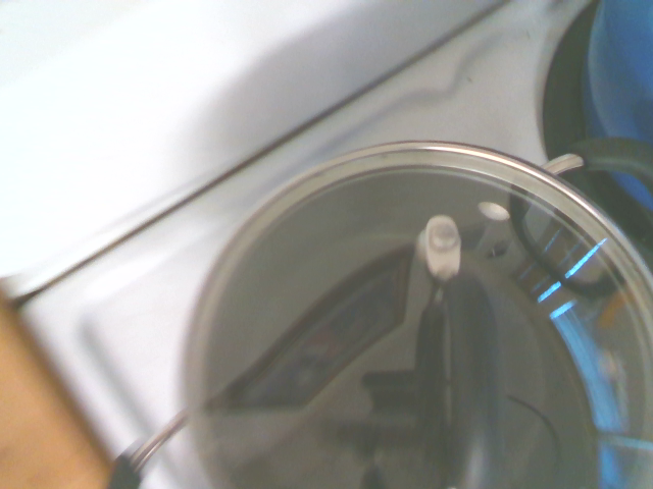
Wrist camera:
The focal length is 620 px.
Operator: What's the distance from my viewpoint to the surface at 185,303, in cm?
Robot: 32.6cm
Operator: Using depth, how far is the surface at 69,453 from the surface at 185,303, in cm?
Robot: 8.9cm
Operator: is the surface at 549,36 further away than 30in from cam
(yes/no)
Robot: no
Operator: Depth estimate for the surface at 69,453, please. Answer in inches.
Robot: 11.8in
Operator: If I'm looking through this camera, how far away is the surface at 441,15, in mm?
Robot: 329mm
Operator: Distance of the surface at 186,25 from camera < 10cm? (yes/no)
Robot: no
